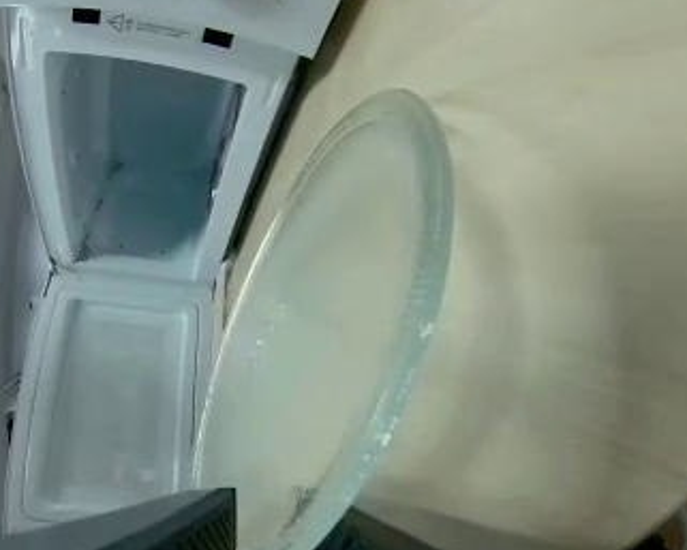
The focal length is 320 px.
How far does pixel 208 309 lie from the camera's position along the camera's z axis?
0.423 meters

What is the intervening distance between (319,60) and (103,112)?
0.383 meters

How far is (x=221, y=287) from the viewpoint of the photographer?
1.505 feet

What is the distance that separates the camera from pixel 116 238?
0.410 metres

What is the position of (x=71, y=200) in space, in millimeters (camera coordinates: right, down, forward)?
(-313, -104, 300)

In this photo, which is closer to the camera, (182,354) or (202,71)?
(202,71)

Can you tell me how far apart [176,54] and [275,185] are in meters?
0.149

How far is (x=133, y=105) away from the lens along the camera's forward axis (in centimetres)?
43.7

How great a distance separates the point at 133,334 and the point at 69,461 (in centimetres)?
17.9

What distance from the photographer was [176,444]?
0.313 metres

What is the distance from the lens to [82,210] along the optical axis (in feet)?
1.172

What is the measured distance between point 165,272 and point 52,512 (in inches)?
13.46

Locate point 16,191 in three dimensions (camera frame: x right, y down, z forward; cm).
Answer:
(-316.0, -101.4, 222.0)

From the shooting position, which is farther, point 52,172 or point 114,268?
point 114,268

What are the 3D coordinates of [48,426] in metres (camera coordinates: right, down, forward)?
(-0.325, 0.162, 0.239)

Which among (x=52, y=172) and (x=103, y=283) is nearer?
(x=52, y=172)

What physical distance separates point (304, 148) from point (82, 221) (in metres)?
0.337

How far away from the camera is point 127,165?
0.503m

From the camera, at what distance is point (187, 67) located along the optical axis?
0.739 ft

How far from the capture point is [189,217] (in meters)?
0.512

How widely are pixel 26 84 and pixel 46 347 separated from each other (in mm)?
292
